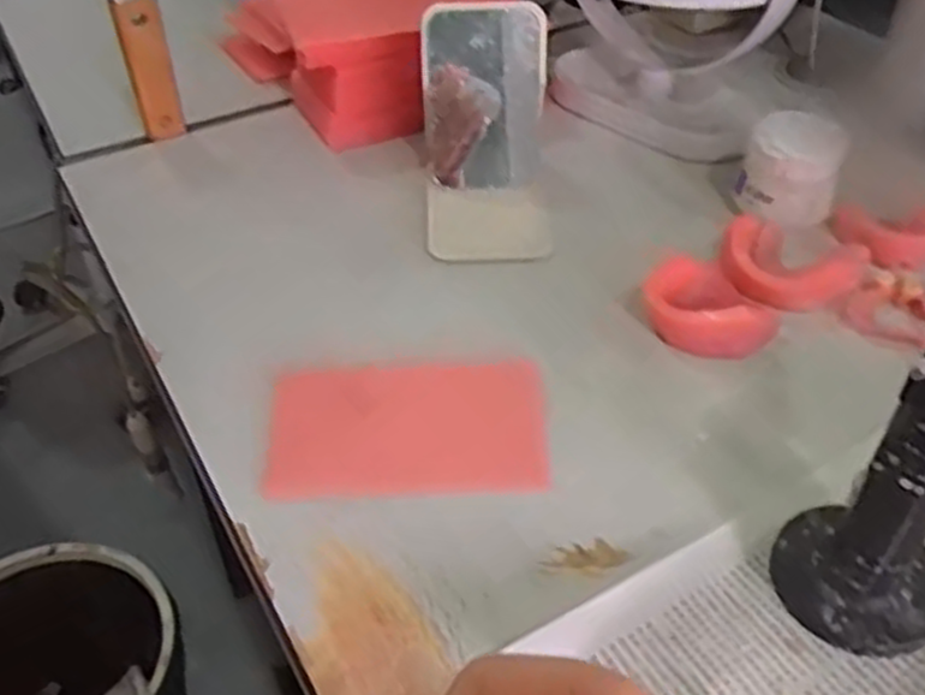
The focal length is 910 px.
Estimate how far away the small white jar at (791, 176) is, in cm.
49.7
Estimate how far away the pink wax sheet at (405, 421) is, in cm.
39.2
